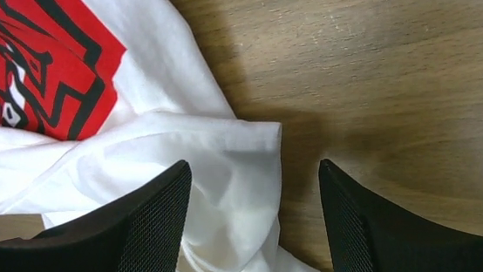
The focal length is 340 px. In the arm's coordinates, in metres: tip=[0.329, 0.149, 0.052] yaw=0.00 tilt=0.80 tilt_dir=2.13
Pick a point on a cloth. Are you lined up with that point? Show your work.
Cloth: at (67, 78)
Going straight down, the gripper lands at: (268, 157)
Error right in the picture ≈ -0.136 m
Error up in the picture ≈ 0.033 m
Picture right, in the arm's axes = (cos(yaw), sin(yaw)) = (cos(0.00), sin(0.00)) = (1.000, 0.000)
Picture up, in the arm's axes = (-sin(yaw), cos(yaw)) = (0.000, 1.000)
Move = error right × picture right + error up × picture up = -0.136 × (1.000, 0.000) + 0.033 × (0.000, 1.000) = (-0.136, 0.033) m
New position = tip + move = (0.329, 0.149) + (-0.136, 0.033) = (0.193, 0.182) m
Length of the move = √((-0.136)² + 0.033²) = 0.140 m
Lined up (within 0.02 m)? 0.140 ≥ 0.02, so no
